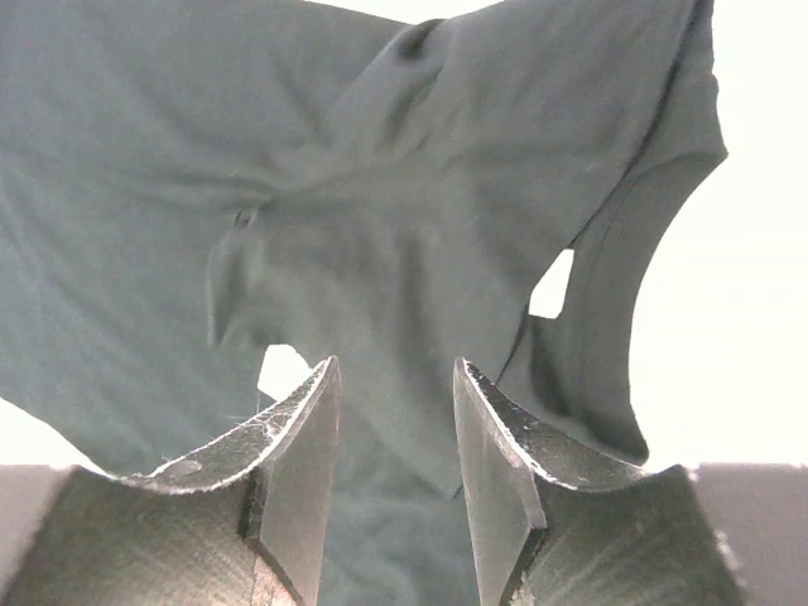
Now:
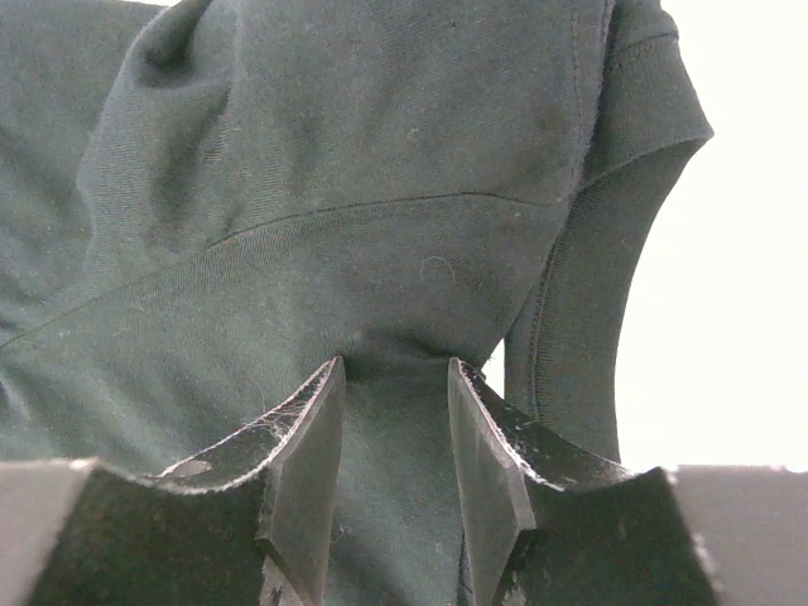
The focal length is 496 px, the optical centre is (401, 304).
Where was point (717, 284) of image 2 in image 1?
[744, 88]
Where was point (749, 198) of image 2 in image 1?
[774, 22]
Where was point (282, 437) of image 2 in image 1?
on the gripper
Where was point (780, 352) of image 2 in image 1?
[791, 138]
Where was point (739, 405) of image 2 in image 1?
[756, 180]
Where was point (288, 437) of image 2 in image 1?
on the gripper
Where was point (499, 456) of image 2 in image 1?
on the gripper
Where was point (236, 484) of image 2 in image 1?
on the gripper
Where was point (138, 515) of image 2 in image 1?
on the gripper
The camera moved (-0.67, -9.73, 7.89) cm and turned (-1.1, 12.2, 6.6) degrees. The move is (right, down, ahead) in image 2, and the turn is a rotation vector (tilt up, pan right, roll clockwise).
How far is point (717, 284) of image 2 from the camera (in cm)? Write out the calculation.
In image 1: (744, 88)
Lens distortion: small
Without the rotation = (744, 88) rotated by (1.1, -12.2, -6.6) degrees = (585, 72)
Disparity in y = 72 - 284 = -212 px
Pixels from centre = 72 - 304 = -232 px
Depth = (focal length * move down - pixels from centre * move ahead) / disparity = (496 * (-9.73) - (-232) * 7.89) / (-212) = (-4826.08 - (-1830.48)) / (-212) = -2995.6 / (-212) = 14.1 cm
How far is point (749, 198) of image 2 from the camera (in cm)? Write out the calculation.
In image 1: (774, 22)
Lens distortion: small
Without the rotation = (774, 22) rotated by (1.1, -12.2, -6.6) degrees = (603, 12)
Disparity in y = 12 - 198 = -186 px
Pixels from centre = 12 - 304 = -292 px
Depth = (focal length * move down - pixels from centre * move ahead) / disparity = (496 * (-9.73) - (-292) * 7.89) / (-186) = (-4826.08 - (-2303.88)) / (-186) = -2522.2 / (-186) = 13.6 cm
